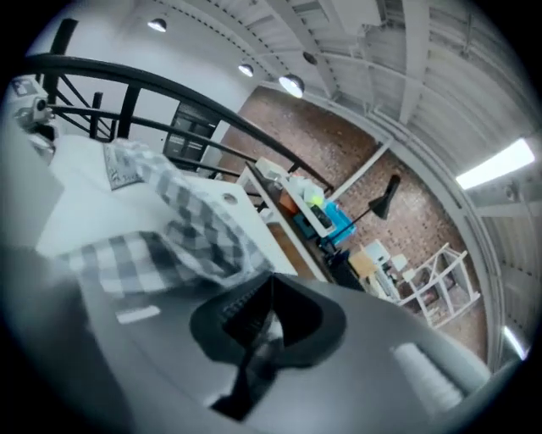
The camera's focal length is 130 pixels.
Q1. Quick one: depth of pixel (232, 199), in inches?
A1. 17.0in

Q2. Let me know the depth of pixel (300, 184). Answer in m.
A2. 0.652m

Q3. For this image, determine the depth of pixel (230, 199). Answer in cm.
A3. 42.7cm

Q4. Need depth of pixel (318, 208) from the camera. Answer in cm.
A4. 62.9cm

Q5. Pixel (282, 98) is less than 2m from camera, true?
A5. no

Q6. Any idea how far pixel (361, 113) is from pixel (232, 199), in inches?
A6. 139.8in

